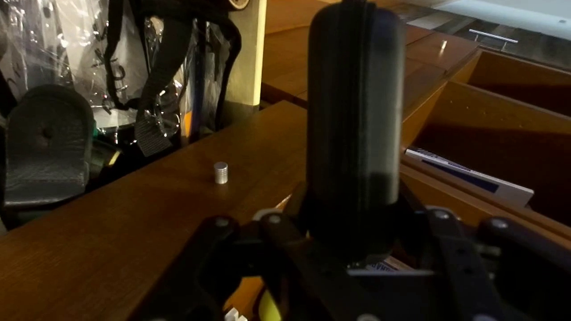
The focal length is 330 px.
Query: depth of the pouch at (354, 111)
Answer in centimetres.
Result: 13.2 centimetres
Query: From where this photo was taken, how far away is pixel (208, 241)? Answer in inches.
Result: 4.2 inches
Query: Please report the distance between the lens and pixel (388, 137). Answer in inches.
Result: 5.4 inches
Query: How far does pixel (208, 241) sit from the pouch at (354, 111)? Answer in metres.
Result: 0.074 metres
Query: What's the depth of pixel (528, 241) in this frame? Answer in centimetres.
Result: 10.9 centimetres
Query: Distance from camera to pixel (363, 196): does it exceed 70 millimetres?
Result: Yes
